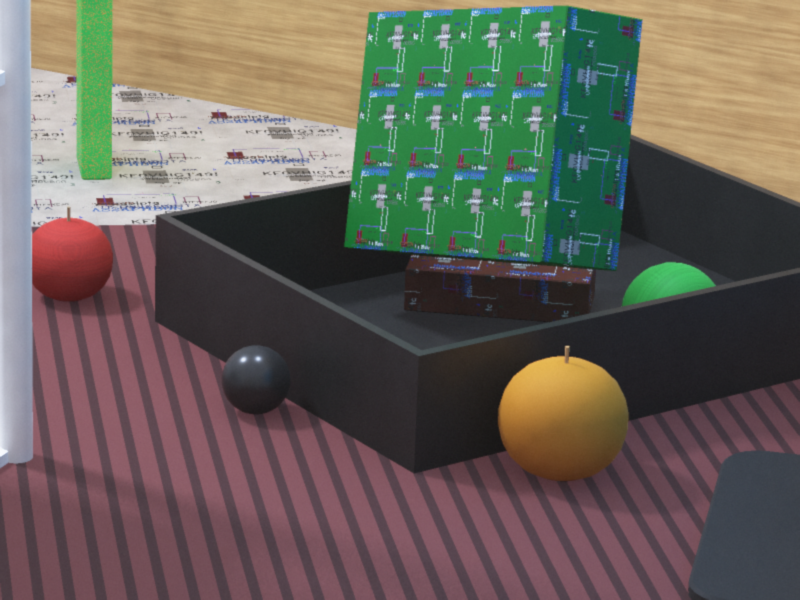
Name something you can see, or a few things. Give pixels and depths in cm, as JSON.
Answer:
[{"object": "box", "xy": [495, 135], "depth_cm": 192.3}]

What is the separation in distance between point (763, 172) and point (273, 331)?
10.442 ft

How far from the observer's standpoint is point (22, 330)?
1780 millimetres

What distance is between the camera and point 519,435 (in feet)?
5.85

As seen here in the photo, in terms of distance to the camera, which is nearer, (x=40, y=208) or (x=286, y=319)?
(x=286, y=319)

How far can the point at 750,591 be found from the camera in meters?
1.65

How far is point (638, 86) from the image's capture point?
5084 mm

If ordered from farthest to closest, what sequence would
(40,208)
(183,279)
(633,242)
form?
(40,208)
(633,242)
(183,279)

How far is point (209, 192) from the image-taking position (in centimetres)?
500.2

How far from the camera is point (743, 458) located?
1.83 m

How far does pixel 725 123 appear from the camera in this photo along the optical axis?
5027 mm

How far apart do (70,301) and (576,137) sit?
15.46 inches

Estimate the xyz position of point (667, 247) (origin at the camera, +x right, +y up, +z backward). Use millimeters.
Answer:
(194, 38, -2208)

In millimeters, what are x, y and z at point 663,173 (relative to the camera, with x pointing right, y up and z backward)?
(190, 91, -2198)

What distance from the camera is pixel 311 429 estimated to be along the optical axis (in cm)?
187.3

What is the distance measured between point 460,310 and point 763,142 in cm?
300.3

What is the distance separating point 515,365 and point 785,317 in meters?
0.22

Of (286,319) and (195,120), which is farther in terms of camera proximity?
(195,120)
